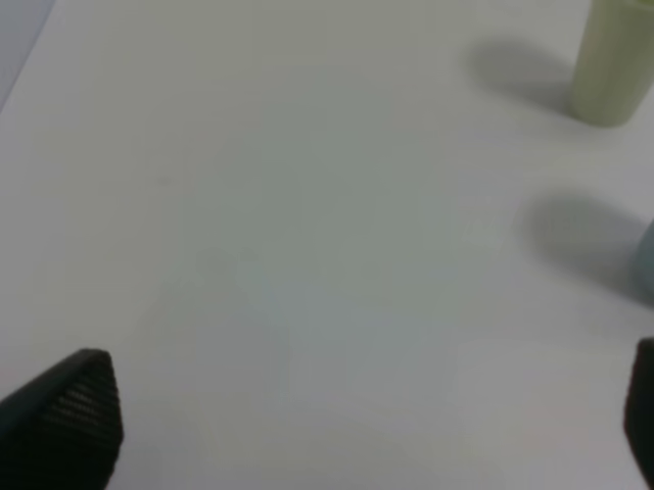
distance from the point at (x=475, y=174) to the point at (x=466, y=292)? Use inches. 3.8 inches
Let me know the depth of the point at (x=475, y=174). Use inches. 16.6 inches
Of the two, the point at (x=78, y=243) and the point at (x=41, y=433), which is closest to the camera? the point at (x=41, y=433)
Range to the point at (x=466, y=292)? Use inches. 14.3 inches
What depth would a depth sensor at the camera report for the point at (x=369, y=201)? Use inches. 16.1 inches
